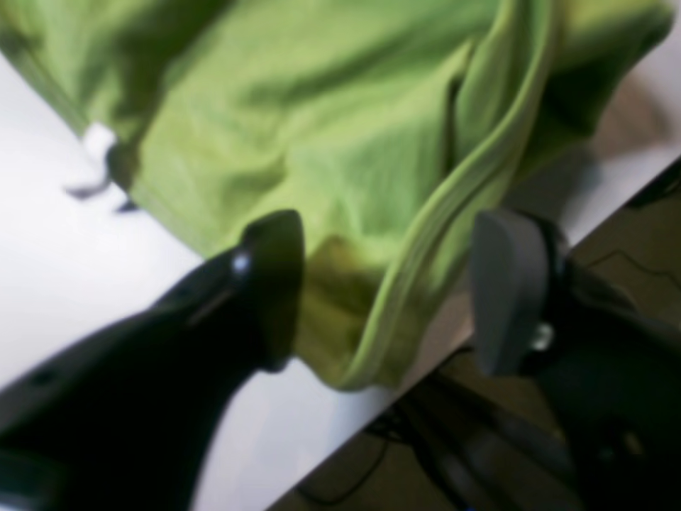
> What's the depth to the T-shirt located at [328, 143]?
5.5 inches
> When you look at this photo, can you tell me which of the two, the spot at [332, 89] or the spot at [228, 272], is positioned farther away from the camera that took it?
The spot at [332, 89]
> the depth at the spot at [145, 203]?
6.1 inches
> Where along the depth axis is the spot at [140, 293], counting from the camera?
6.0 inches
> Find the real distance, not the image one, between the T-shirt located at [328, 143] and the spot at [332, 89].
0.9 inches
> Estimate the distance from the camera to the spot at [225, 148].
6.0 inches
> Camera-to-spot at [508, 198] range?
6.0 inches
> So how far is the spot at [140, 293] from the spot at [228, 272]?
3.3 inches
